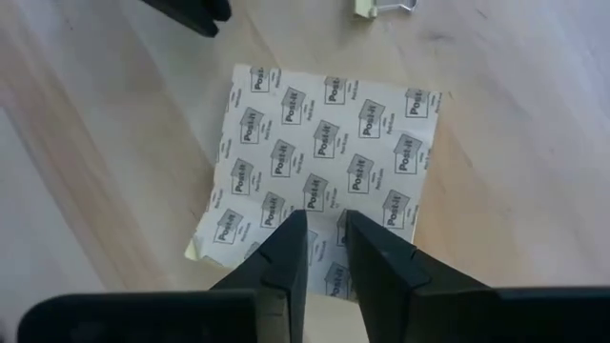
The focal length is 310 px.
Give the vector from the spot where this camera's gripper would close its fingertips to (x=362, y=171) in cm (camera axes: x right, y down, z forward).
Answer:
(1.1, -1.8, 0.1)

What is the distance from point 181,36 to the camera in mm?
136

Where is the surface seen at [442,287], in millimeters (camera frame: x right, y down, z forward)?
(27, 23, 60)

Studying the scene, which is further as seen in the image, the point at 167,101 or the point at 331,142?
the point at 167,101

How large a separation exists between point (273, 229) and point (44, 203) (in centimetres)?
12.2

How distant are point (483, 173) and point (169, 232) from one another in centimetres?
13.4

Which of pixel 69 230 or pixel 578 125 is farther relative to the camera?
pixel 69 230

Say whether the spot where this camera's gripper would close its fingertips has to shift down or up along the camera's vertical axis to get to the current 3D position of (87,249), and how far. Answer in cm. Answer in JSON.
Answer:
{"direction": "down", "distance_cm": 1.9}

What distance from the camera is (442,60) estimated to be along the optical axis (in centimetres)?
11.9

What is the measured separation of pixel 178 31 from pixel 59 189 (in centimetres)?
9.5

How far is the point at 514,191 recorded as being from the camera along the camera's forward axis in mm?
116

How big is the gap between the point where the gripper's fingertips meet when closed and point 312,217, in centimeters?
0.8

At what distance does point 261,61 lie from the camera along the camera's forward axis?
0.130m

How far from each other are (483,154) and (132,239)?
15.5 centimetres

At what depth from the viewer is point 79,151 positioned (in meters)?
0.147

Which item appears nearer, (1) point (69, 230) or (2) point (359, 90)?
(2) point (359, 90)

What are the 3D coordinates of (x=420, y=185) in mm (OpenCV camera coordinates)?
(42, 5, 110)

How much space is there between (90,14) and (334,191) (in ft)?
0.460

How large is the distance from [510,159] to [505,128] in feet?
0.039

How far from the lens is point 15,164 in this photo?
15.3cm

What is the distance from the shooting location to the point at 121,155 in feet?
0.469

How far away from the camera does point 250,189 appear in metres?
0.116

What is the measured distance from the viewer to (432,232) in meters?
0.121

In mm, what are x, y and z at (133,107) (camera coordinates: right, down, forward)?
(-77, -29, 141)

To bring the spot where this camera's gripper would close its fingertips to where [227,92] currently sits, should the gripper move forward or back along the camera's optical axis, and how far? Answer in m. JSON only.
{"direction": "forward", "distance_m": 0.024}
